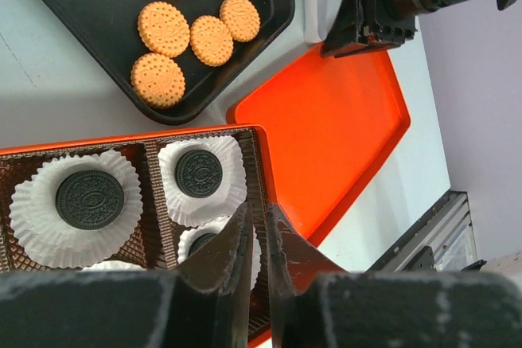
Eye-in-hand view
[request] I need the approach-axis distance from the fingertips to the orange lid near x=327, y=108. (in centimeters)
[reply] Roughly 28 cm ahead of the tips.
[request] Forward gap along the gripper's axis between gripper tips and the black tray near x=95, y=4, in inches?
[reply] 8 in ahead.
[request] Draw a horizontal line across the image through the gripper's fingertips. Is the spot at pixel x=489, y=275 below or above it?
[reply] The spot at pixel x=489, y=275 appears below the gripper's fingertips in the image.
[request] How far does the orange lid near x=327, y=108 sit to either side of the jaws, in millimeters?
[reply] 90 mm to the right to line up with the orange lid near x=327, y=108.
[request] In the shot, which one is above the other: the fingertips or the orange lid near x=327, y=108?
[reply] The orange lid near x=327, y=108 appears above the fingertips in the shot.
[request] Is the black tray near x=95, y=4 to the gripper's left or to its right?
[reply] Hmm, left.
